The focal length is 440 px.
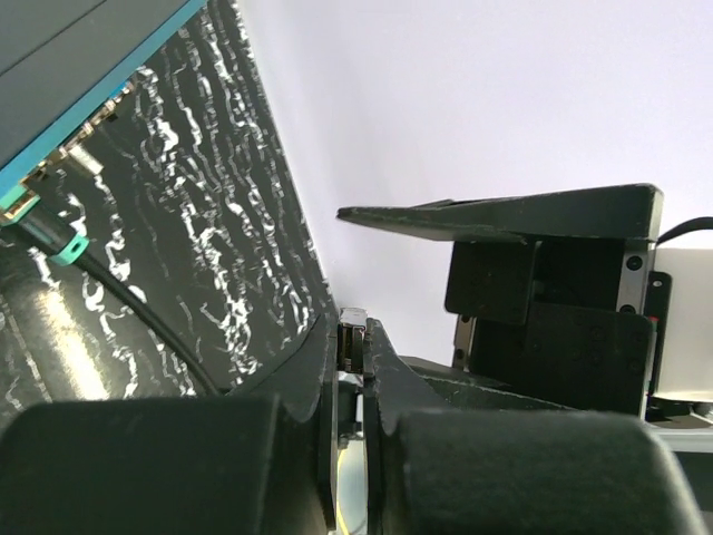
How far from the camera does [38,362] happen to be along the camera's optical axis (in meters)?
0.390

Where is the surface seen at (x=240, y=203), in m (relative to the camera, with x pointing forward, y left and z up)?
(0.671, 0.182, 0.105)

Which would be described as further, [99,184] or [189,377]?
[189,377]

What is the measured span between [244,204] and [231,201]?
0.030m

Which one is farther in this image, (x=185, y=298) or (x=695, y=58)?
(x=695, y=58)

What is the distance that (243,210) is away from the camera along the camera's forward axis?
0.676 m

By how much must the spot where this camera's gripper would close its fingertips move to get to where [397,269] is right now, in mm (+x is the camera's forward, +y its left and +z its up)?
(712, -79, 24)

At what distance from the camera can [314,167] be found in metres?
0.854

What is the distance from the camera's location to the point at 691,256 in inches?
6.95

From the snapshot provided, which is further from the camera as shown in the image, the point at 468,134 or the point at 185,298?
the point at 468,134

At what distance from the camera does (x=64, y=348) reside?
410 mm

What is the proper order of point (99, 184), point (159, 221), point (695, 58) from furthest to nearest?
1. point (695, 58)
2. point (159, 221)
3. point (99, 184)

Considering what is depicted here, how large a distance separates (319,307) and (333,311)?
2.21 inches

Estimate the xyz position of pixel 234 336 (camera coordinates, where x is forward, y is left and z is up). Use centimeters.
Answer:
(61.2, 17.4, -9.1)

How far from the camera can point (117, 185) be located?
49.1cm

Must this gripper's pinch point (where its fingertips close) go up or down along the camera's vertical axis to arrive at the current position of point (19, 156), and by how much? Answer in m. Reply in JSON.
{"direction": "up", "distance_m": 0.051}

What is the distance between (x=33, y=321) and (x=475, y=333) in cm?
39.6

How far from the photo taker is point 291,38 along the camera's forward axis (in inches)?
31.37

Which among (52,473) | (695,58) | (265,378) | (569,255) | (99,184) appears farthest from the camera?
(695,58)

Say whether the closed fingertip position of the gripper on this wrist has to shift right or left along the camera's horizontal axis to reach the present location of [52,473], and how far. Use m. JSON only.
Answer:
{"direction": "left", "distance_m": 0.019}

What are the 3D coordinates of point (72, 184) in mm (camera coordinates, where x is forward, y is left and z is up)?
(445, 295, 90)

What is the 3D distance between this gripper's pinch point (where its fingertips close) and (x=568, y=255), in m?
0.109

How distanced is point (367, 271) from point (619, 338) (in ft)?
2.385

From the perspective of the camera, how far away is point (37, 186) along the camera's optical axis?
1.359 ft

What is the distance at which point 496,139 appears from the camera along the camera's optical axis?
0.719 m

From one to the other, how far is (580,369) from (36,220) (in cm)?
20.6

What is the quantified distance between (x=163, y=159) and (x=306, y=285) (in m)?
0.333
